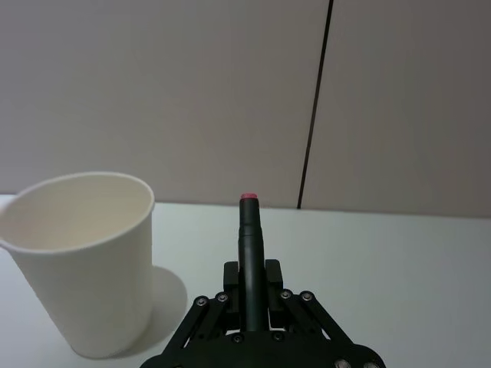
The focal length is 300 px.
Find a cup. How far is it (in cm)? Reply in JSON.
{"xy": [75, 231], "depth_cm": 22.4}
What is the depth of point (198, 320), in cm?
13.3
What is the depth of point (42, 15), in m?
0.287
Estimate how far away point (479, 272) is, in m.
0.300
